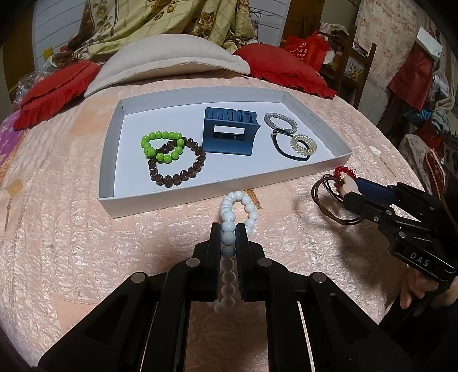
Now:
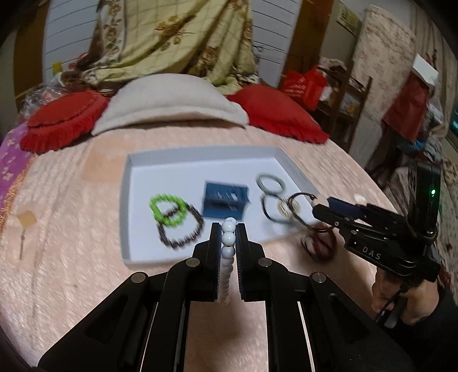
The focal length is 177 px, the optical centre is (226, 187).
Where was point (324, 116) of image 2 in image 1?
[328, 79]
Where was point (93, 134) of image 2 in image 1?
[85, 96]
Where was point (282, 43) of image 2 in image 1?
[280, 9]
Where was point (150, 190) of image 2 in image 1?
[143, 129]
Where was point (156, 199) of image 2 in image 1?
[148, 137]
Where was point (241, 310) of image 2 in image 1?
hidden
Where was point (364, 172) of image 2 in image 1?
[375, 128]
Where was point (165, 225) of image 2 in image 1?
[157, 162]
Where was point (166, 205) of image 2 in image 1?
[161, 142]
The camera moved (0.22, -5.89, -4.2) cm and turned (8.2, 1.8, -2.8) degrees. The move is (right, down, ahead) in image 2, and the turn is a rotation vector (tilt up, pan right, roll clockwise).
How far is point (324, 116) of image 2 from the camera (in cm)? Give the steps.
Same point in image 1: (328, 79)
Lens distortion: too large to triangulate
Depth by eye ~ 102.9 cm
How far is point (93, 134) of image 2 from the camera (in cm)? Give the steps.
Same point in image 1: (85, 96)
Lens distortion: too large to triangulate
Depth by eye ~ 34.0 cm
